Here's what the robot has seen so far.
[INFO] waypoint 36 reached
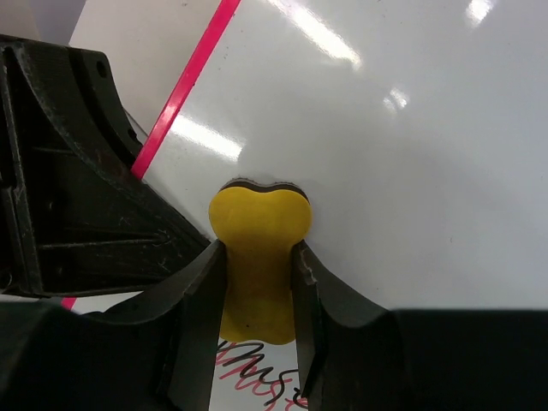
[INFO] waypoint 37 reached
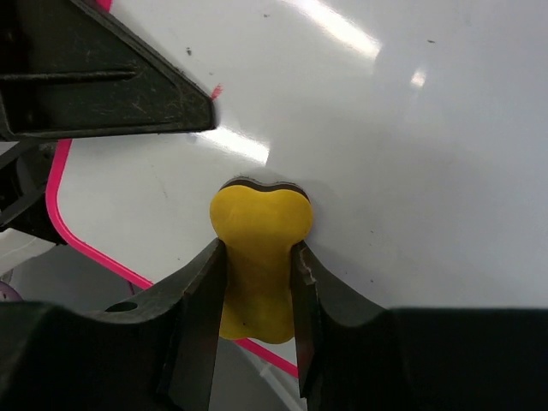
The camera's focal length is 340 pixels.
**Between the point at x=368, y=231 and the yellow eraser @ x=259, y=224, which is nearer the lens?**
the yellow eraser @ x=259, y=224

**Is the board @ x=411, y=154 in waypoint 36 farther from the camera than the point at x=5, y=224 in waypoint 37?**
no

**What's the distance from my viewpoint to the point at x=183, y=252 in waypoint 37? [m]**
about 0.166 meters

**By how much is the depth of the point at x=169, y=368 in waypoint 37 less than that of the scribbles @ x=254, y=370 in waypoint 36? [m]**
0.107 meters

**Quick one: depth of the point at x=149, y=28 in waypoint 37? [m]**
about 0.135 meters

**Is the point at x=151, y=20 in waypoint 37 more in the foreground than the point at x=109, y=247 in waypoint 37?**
yes

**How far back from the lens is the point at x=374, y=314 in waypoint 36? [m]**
about 0.070 meters

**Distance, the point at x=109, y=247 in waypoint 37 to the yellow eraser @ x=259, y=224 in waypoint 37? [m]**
about 0.090 meters

